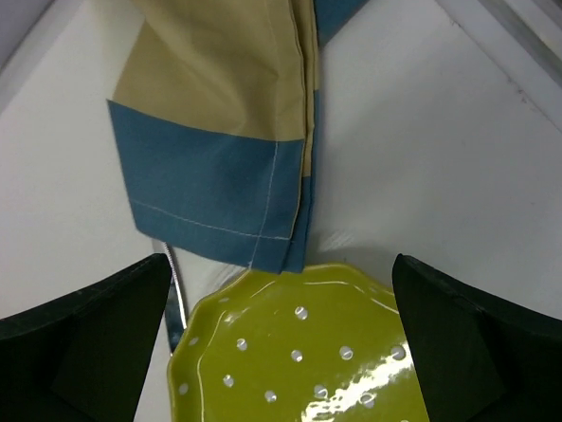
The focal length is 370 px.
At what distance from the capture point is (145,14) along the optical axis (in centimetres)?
21.8

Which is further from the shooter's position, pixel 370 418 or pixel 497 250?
pixel 370 418

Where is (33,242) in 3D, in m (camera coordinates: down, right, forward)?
(0.025, -0.194, 0.289)

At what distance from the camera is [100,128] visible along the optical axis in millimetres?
262

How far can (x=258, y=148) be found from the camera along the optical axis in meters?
0.219

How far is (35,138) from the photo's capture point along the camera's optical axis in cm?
27.9

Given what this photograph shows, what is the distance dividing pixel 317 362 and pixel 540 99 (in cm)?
19.3

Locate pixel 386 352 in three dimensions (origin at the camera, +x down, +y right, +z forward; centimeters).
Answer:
(8.3, 6.2, 21.8)

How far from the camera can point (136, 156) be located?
23.8 centimetres

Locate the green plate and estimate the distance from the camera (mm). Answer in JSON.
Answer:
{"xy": [301, 355], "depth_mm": 232}

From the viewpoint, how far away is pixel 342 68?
216mm

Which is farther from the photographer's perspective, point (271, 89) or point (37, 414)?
point (271, 89)

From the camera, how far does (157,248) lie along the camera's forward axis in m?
0.260

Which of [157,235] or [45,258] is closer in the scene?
[157,235]

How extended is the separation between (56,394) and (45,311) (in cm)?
2.0

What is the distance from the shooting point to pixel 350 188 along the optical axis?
22.2 centimetres

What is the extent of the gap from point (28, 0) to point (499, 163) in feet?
1.087

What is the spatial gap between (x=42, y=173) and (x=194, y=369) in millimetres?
186
